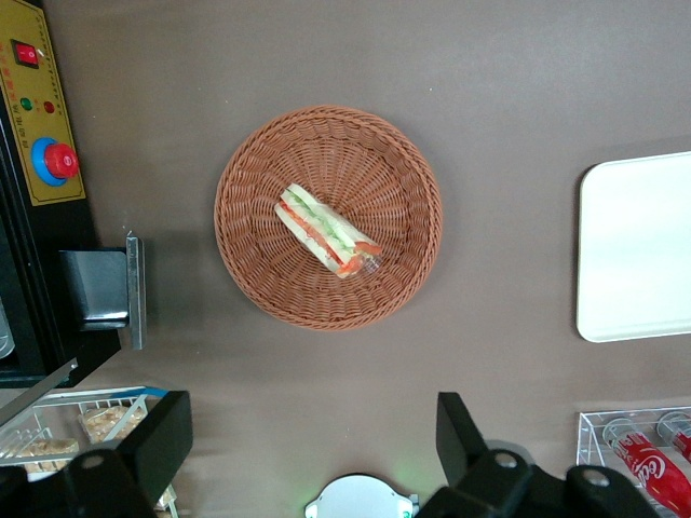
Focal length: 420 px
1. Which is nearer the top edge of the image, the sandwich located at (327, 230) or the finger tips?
The sandwich located at (327, 230)
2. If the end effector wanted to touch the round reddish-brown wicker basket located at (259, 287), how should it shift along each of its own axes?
Left by 4.3 inches, down by 1.9 inches and forward by 16.4 inches
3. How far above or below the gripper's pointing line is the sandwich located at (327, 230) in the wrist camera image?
Up by 1.4 inches
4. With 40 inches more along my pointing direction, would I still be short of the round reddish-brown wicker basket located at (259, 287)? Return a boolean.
False
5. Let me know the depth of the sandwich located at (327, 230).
Approx. 19.5 inches
